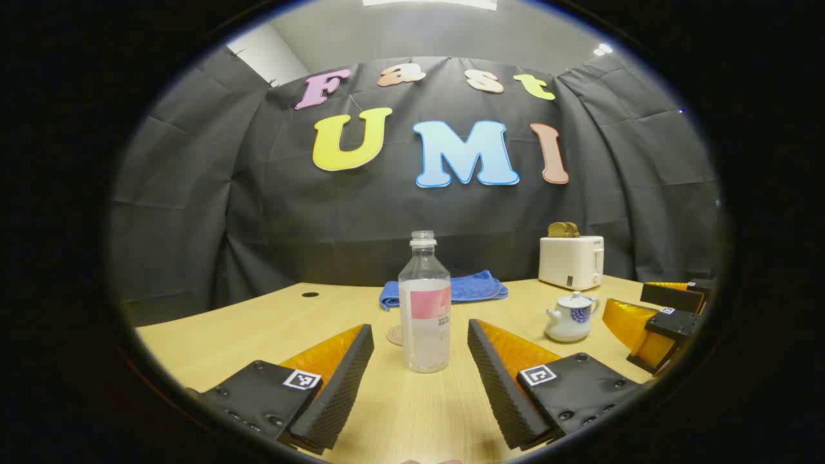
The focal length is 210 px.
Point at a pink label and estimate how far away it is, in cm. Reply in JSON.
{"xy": [428, 301], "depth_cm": 21.6}
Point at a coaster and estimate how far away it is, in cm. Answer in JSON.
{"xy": [394, 334], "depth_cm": 35.1}
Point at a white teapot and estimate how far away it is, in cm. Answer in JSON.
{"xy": [568, 324], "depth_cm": 21.8}
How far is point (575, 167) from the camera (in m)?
0.676
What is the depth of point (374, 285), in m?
0.713
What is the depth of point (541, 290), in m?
0.523
